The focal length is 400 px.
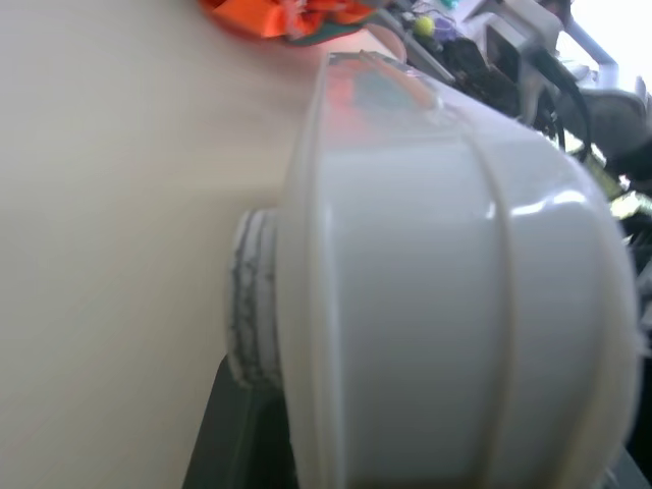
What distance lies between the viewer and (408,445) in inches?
2.08

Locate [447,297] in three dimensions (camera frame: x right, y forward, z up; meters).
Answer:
(0.016, 0.053, -0.007)

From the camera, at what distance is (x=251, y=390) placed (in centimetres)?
6.4

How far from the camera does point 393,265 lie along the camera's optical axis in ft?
0.172

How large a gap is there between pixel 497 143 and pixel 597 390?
3.9 centimetres

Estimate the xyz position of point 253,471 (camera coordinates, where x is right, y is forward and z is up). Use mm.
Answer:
(-10, 55, -31)

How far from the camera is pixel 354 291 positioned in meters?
0.052

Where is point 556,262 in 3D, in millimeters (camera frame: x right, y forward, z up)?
(31, 54, -2)

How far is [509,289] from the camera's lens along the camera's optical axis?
53 mm

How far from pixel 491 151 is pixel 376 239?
2.6 centimetres

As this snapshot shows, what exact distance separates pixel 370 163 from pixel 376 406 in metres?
0.035

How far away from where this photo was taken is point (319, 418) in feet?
0.169

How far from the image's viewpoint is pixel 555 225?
55 mm

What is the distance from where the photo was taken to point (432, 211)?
56mm

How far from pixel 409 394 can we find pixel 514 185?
0.033 m

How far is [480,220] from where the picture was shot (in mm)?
55
